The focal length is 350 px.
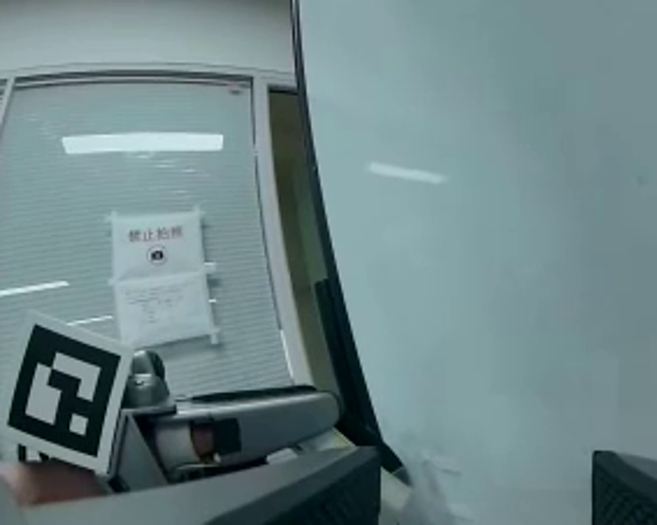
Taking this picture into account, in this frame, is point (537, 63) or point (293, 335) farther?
point (293, 335)

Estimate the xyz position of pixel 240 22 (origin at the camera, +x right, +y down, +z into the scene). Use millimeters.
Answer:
(-530, -1198, 1741)

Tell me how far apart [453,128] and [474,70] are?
0.122 ft

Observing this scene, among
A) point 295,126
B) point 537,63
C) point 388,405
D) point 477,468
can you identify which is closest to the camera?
point 537,63

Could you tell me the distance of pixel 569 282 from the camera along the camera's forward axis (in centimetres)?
13.6

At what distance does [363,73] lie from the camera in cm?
29.7

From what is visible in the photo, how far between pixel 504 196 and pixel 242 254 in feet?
4.425

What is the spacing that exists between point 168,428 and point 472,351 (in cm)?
18.6

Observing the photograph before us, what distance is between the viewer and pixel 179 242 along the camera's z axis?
4.536 ft

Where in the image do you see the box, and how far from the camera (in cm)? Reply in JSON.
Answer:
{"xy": [400, 523], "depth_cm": 22.1}

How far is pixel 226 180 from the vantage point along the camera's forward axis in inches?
59.81

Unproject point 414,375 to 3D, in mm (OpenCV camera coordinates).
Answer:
(61, 87, 257)

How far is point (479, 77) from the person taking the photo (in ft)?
0.590

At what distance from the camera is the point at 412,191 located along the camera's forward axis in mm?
242

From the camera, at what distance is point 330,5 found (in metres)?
0.358

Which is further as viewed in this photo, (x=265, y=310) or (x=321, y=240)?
(x=265, y=310)

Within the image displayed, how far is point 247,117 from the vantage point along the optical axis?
163.0 cm

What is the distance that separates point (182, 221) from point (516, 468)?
142.9 centimetres
